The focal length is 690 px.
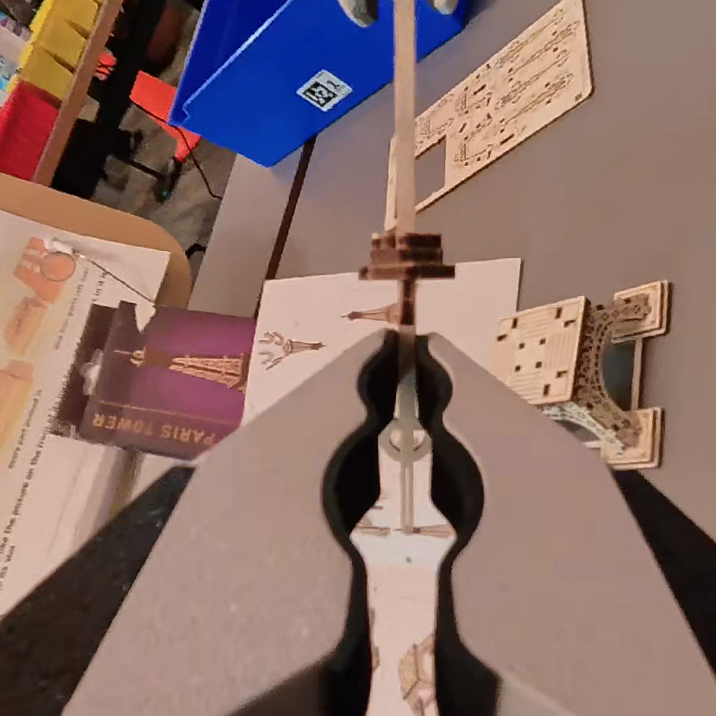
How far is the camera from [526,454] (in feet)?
0.32

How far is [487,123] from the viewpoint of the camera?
44.9 centimetres

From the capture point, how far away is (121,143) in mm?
4591

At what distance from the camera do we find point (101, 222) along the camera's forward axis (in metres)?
0.52
